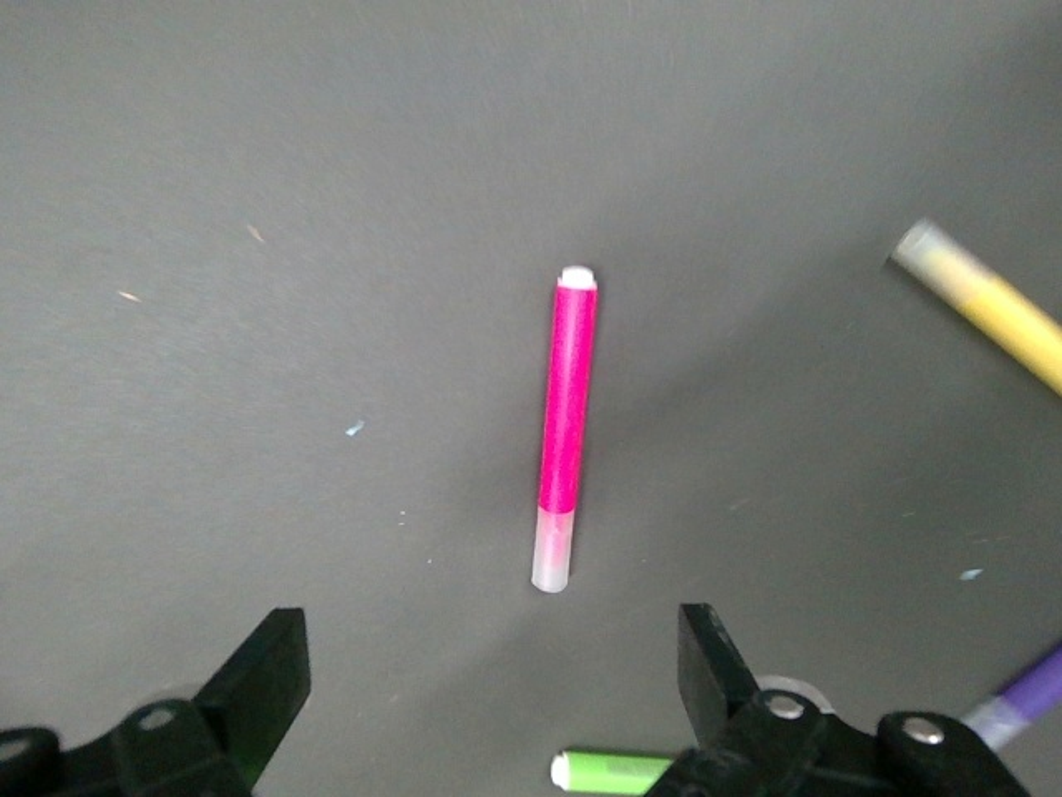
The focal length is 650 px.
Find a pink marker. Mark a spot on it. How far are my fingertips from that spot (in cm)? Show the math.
Where the fingertips would meet: pixel (495, 649), depth ≈ 16.4 cm
Pink marker: pixel (576, 289), depth ≈ 25.3 cm
Forward = object depth - fingertip depth = 25.3 - 16.4 = 8.9 cm
Right of the fingertips ≈ 2.6 cm
Down from the fingertips ≈ -10.8 cm
Total distance = sqrt(forward^2 + right^2 + down^2) = sqrt(8.9^2 + 2.6^2 + (-10.8)^2) = 14.2 cm
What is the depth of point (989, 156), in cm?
26.0
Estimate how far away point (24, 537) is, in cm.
26.5
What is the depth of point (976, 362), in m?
0.28
